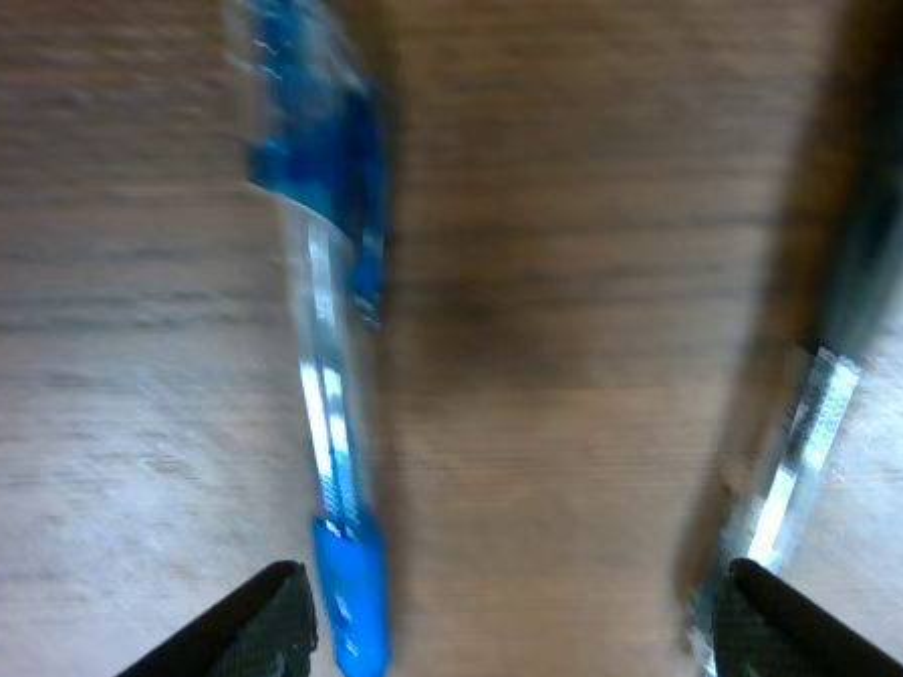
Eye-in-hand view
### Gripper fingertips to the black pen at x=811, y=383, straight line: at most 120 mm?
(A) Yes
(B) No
A

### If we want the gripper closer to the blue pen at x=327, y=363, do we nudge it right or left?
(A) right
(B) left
B

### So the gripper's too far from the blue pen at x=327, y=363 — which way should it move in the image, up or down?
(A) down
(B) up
B

